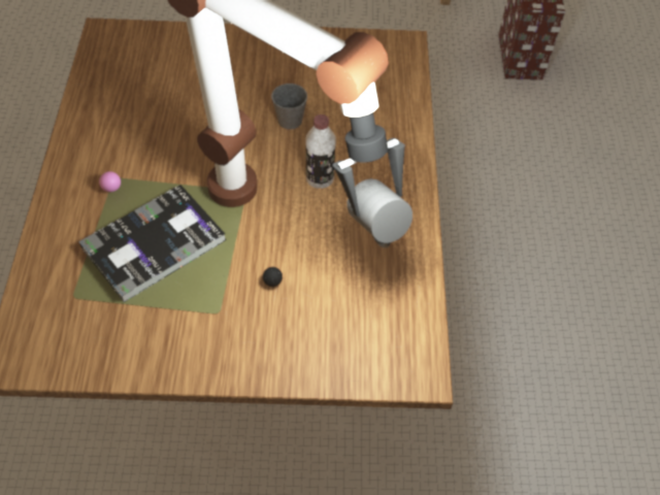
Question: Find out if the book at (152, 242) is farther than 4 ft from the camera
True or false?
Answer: True.

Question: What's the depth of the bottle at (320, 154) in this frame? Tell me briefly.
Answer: The depth of the bottle at (320, 154) is 5.4 ft.

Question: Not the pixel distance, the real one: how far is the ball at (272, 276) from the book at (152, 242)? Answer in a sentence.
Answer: Measured in 3D, the distance from the ball at (272, 276) to the book at (152, 242) is 0.8 ft.

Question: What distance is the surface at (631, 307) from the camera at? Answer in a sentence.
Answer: The surface at (631, 307) lies at roughly 7.9 ft from the camera.

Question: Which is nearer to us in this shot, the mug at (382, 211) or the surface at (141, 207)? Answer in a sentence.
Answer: Looking at the mug at (382, 211) and the surface at (141, 207), what sits nearer the lens is the mug at (382, 211).

